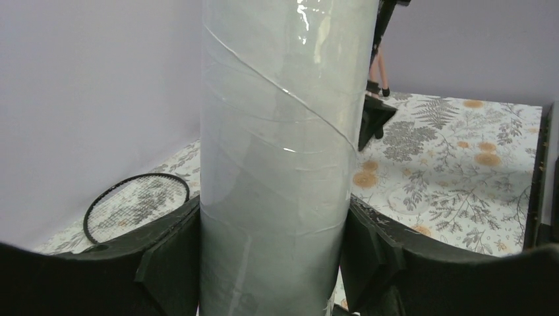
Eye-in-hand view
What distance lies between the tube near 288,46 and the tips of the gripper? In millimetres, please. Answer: Roughly 88 millimetres
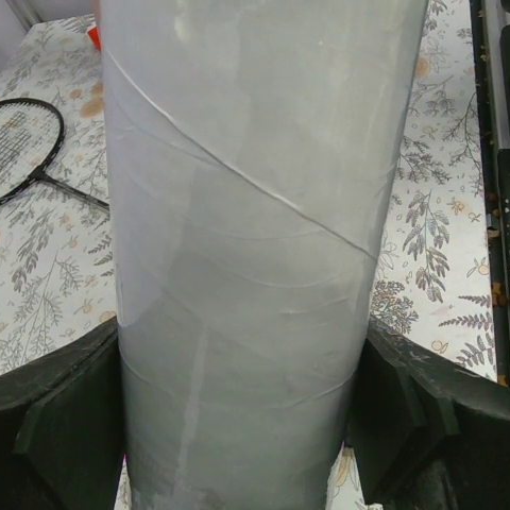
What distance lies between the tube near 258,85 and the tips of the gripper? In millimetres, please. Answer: Roughly 92 millimetres
